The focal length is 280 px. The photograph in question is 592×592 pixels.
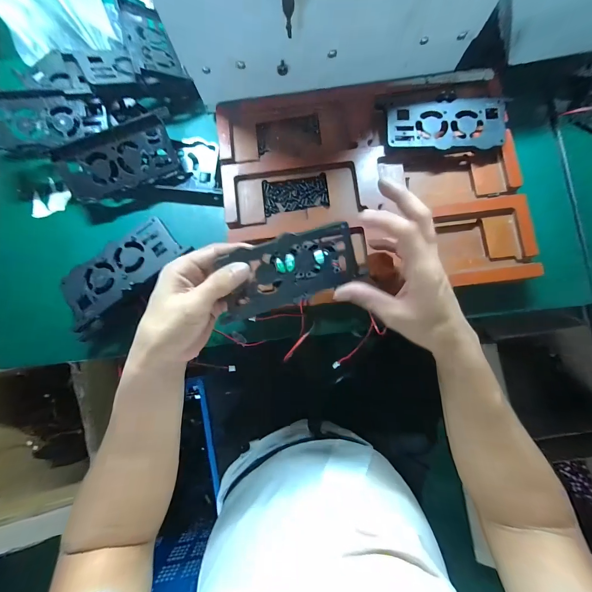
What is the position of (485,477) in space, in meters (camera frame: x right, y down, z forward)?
(0.194, 0.185, 0.285)

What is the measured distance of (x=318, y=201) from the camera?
1.128 feet

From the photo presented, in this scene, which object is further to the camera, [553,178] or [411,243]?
[553,178]

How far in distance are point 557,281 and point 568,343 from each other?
36.1cm

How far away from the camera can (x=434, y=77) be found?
0.34m

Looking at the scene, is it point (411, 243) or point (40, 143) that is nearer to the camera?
point (411, 243)

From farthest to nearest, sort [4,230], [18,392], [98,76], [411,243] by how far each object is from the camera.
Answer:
[18,392] > [4,230] > [98,76] > [411,243]

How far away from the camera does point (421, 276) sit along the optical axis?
0.769ft

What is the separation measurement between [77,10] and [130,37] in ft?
0.23

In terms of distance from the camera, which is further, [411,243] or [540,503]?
[540,503]

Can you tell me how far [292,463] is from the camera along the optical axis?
37.2 cm

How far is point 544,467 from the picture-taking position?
277mm

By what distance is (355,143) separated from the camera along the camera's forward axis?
0.34 meters

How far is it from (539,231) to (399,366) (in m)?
0.28

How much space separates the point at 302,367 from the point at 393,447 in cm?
20.0

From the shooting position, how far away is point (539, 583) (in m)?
0.26

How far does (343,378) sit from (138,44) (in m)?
0.57

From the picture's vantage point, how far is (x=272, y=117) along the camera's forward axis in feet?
1.18

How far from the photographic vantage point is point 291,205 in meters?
0.34

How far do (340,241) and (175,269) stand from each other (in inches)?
6.12

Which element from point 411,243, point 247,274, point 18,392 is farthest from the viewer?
point 18,392

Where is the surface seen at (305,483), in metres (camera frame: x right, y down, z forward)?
(0.011, 0.228, 0.338)

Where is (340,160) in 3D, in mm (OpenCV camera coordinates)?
(54, -167, 342)
